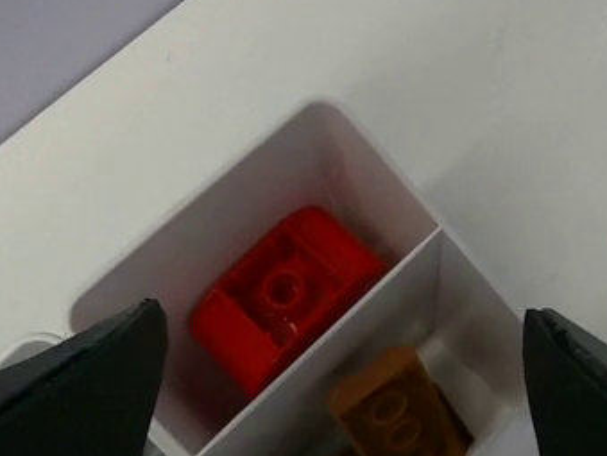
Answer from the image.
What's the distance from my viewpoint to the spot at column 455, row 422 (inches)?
11.0 inches

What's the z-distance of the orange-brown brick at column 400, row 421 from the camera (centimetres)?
22.9 centimetres

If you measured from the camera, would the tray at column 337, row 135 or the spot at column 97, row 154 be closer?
the tray at column 337, row 135

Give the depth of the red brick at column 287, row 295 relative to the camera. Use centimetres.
23.0 centimetres

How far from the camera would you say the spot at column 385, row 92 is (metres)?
0.349 metres

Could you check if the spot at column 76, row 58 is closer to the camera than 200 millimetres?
nope

